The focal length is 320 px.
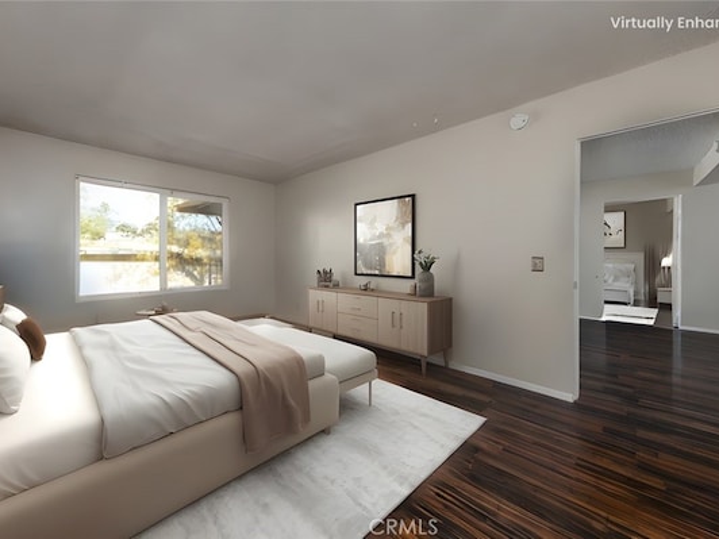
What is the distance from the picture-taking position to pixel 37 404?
1337 millimetres

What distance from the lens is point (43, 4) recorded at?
5.32 feet

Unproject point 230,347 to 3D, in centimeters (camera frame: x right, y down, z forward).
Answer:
(-88, 52, 205)

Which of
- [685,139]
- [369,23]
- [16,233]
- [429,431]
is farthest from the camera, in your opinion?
[685,139]

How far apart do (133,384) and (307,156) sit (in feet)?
11.7

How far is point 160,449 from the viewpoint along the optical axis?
1.37m

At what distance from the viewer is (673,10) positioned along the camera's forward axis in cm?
197

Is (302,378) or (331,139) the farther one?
(331,139)

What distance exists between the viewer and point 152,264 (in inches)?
172

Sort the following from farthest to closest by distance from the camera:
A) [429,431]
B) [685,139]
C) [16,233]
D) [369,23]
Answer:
[685,139] > [16,233] > [429,431] > [369,23]

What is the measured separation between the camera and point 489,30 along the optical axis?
2.02m

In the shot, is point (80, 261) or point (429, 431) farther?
point (80, 261)

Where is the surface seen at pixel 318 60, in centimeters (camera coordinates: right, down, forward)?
(-31, -148, 222)

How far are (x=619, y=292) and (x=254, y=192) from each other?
8.28 meters

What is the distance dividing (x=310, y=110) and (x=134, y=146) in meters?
2.49

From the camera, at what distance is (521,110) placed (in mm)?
3079

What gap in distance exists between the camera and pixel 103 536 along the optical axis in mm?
1227

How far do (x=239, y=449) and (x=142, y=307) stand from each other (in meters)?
3.59

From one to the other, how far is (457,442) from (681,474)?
3.92 feet

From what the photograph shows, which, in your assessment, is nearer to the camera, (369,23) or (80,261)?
(369,23)

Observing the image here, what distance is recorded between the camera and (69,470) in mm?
1169

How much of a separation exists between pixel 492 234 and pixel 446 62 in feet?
5.42

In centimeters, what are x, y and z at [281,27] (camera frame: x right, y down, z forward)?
(-48, -147, 189)
